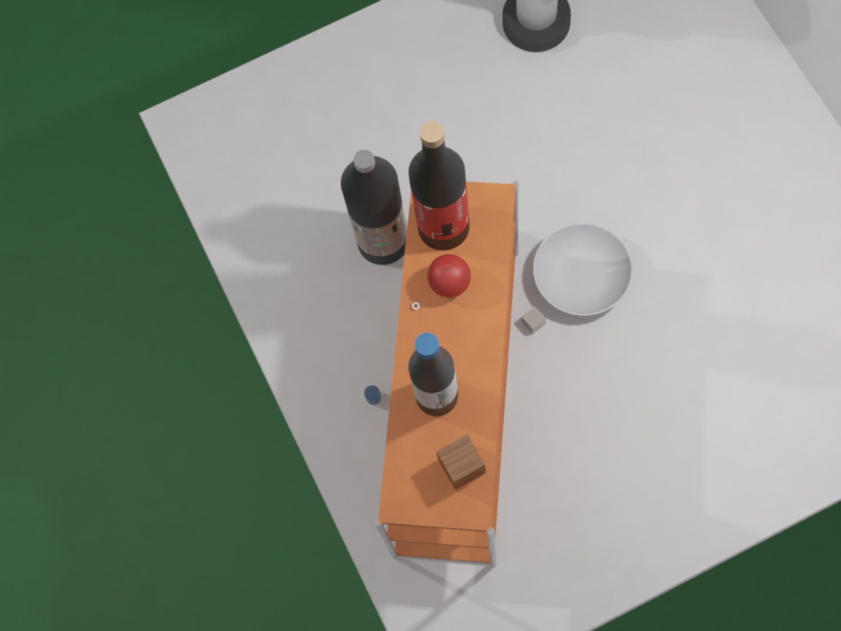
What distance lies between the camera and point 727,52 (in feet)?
7.692

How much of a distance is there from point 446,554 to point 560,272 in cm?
50.0

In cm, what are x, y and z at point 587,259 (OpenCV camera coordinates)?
(27.6, -9.2, 222.9)

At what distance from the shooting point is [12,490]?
9.417ft

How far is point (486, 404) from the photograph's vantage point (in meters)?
1.880

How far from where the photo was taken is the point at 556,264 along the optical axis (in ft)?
7.307

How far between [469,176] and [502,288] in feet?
1.360

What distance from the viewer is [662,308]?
7.205 feet

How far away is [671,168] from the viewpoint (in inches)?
89.68

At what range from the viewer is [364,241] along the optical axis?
217.4 centimetres

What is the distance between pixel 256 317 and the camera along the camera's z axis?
2.237m

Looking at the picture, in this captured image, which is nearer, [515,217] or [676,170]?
[515,217]

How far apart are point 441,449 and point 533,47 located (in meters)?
0.857

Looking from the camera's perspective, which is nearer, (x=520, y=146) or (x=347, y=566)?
(x=520, y=146)

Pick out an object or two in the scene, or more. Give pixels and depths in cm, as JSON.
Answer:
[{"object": "cylinder", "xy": [372, 395], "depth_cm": 214.9}, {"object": "bottle", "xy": [375, 207], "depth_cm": 203.6}]

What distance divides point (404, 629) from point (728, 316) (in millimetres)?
718

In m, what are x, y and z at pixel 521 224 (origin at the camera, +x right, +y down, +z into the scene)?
(0.170, -0.153, 2.262)

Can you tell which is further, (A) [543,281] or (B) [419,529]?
(A) [543,281]
